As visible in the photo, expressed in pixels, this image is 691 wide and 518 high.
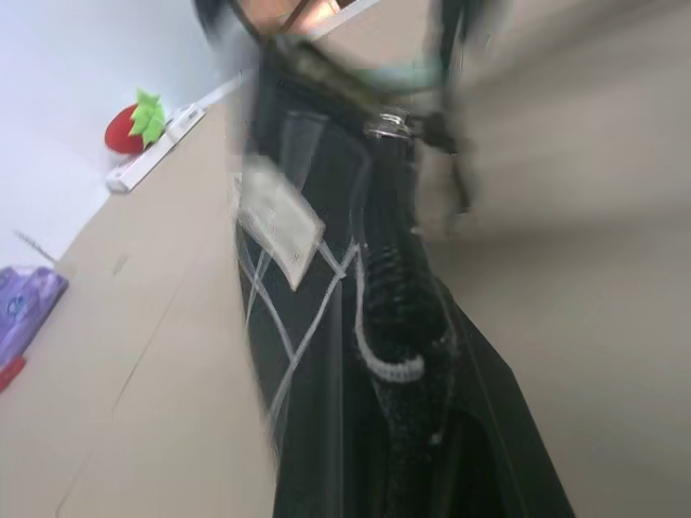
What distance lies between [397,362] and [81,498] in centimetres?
25.0

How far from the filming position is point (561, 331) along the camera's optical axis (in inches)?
5.37

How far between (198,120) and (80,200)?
22.5 cm

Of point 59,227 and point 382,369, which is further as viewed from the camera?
point 59,227

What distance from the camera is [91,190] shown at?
68.1 cm

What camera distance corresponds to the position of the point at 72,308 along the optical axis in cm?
43.4

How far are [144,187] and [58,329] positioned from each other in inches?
10.35

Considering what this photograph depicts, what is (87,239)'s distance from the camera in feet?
1.96

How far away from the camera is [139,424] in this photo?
9.35 inches

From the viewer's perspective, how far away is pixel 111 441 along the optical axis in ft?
0.79

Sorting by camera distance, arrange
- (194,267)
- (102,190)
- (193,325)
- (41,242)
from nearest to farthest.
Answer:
(193,325) < (194,267) < (41,242) < (102,190)

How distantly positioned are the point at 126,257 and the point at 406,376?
0.45 metres

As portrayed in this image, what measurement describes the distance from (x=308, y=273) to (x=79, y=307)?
1.321ft

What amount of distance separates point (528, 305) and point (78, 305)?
44.0 centimetres

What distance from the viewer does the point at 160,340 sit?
28.5cm

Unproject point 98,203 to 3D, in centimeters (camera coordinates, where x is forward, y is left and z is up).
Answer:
(68.9, 40.1, 9.3)

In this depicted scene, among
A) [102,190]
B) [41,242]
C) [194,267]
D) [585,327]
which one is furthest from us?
[102,190]

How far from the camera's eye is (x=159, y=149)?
26.27 inches

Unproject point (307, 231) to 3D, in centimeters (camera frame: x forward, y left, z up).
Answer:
(12.2, 1.0, 0.8)

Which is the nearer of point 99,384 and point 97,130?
point 99,384

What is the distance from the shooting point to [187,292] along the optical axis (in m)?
0.31

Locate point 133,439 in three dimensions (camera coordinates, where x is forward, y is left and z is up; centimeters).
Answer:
(23.1, 11.6, -9.9)

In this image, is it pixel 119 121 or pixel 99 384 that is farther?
pixel 119 121
